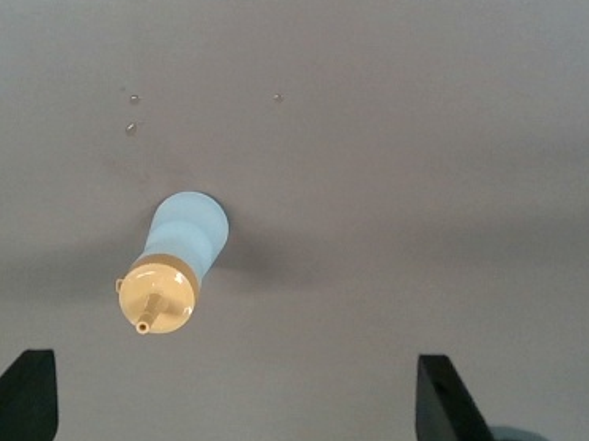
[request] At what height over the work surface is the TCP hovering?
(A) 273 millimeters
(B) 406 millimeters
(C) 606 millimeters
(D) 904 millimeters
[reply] B
